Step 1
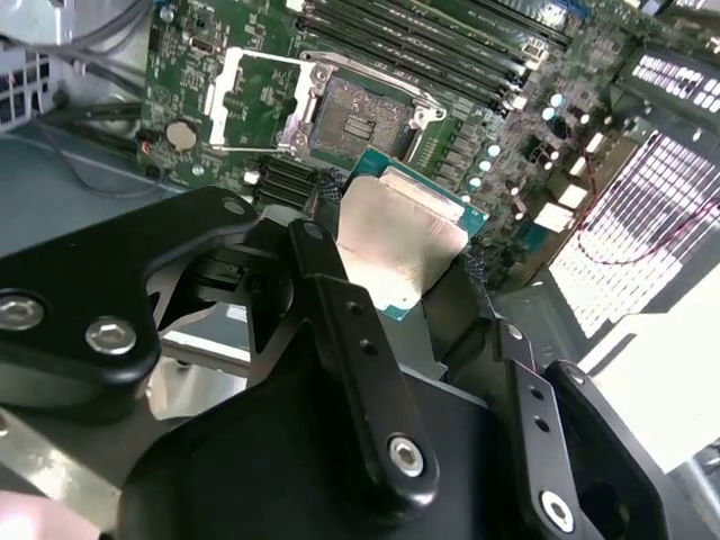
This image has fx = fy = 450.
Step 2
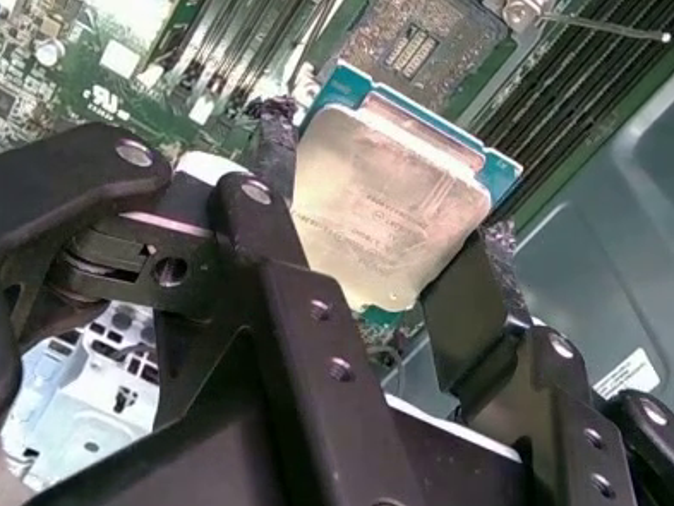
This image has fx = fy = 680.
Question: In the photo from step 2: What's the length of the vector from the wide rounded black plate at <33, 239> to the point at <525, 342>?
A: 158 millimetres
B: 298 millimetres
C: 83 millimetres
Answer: C

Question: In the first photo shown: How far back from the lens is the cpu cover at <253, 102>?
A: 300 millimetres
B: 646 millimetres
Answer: A

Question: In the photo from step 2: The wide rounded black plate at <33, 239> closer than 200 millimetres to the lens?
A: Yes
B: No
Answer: A

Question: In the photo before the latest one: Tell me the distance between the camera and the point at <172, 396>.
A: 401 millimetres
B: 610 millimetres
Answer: A

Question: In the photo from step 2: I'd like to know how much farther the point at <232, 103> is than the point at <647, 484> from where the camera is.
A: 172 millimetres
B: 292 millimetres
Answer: A

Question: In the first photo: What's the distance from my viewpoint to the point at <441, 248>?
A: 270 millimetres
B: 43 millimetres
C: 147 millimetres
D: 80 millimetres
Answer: C

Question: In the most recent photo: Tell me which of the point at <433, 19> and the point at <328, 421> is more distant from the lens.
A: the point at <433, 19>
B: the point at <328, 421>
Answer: A

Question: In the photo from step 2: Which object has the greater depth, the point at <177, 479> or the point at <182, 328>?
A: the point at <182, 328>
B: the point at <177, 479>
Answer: A

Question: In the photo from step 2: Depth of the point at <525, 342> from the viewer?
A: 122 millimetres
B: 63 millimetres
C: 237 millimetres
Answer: A

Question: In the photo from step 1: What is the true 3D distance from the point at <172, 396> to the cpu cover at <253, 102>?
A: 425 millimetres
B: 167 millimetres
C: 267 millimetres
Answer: C

